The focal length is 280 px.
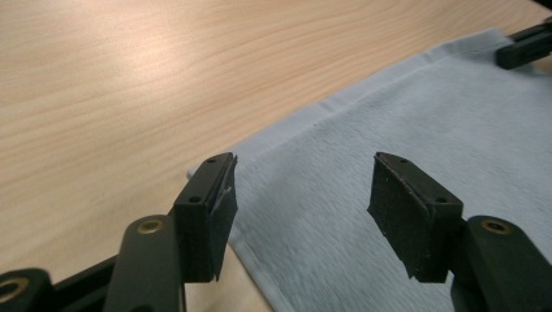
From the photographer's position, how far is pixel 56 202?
5.13 inches

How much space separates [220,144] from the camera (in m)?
0.167

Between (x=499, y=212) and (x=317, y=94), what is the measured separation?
142 millimetres

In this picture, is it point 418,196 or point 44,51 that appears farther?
point 44,51

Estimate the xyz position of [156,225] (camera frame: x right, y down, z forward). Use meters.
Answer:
(-0.028, 0.016, 0.066)

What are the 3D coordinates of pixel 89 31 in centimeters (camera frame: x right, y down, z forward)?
(-13.3, -8.9, 20.0)

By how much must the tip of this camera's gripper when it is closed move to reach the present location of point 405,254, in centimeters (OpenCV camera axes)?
(2.6, 2.0, -3.5)

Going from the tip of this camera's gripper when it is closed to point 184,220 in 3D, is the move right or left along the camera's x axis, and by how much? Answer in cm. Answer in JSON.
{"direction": "left", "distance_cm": 3.2}

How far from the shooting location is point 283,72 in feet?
0.709

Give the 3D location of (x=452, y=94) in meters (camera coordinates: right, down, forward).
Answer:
(0.150, -0.053, 0.240)

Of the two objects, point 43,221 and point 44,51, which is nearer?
point 43,221

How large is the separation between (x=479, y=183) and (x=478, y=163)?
1.9cm

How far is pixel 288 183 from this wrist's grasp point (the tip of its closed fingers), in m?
0.048

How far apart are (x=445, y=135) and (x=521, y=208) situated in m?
0.065

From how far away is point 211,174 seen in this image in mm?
85

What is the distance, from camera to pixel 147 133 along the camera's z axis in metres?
0.161

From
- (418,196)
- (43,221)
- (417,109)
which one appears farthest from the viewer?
(417,109)

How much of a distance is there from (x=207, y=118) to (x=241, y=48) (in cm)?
7.9

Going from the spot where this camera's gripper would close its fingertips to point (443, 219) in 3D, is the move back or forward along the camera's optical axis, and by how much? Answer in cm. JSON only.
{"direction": "back", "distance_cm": 4.6}

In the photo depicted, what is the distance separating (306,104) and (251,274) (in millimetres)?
120

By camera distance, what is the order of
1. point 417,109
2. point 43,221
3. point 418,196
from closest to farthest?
point 418,196 → point 43,221 → point 417,109

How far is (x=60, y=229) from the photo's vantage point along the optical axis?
12.4 centimetres

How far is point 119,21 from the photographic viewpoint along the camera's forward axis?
213 mm

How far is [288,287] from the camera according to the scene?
0.130 metres

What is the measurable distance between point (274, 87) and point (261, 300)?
13.9cm

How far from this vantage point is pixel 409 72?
24.8 cm
